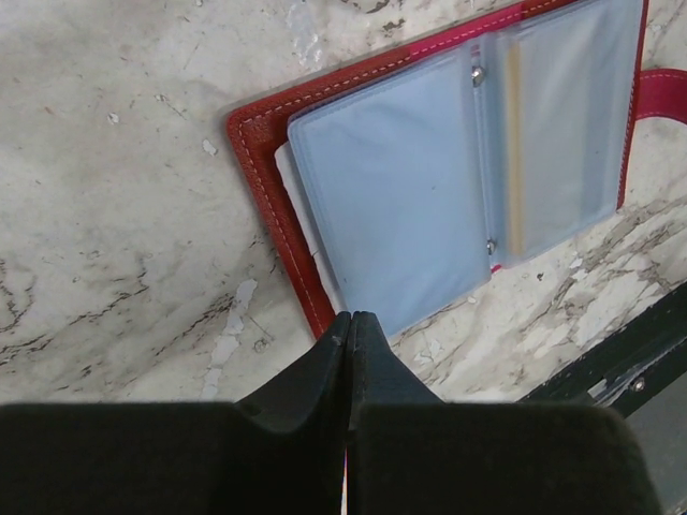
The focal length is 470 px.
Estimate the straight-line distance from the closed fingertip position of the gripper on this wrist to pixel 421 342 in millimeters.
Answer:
71

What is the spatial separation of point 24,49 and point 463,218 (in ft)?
0.436

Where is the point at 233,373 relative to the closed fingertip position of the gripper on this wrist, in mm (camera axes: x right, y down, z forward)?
(-43, 22, 24)

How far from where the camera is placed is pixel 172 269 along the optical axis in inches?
5.64

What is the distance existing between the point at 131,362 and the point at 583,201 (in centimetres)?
18.4

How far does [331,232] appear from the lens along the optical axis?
147mm

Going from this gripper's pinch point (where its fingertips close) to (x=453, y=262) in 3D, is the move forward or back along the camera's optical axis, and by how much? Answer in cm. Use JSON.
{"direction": "forward", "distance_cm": 2.7}

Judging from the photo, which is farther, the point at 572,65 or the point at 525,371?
the point at 525,371

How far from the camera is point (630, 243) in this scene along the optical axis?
245 millimetres

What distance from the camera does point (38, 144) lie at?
114 mm

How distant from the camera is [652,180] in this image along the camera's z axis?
0.225m

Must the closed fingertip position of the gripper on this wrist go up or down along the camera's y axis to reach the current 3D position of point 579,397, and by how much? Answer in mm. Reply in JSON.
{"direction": "down", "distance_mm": 78}

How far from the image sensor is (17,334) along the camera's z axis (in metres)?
0.134

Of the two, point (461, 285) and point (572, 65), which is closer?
point (572, 65)

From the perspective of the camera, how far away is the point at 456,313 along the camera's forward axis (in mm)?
211

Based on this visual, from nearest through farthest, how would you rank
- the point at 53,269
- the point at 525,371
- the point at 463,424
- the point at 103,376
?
1. the point at 463,424
2. the point at 53,269
3. the point at 103,376
4. the point at 525,371

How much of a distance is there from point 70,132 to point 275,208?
5.4 cm

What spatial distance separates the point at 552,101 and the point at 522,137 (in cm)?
1.6

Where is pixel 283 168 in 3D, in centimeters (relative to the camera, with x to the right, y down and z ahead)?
(-1.7, -2.5, 13.3)

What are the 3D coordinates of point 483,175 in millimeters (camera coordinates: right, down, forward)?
(50, -29, 164)

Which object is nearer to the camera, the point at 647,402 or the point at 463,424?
the point at 463,424

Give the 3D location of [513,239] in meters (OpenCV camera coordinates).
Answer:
(0.070, -0.007, 0.186)

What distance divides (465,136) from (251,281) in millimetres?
86

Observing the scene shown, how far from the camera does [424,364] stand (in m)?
0.219

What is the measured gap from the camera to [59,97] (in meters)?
0.112

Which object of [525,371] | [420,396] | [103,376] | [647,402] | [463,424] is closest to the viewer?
[463,424]

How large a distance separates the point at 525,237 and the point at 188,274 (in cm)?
13.1
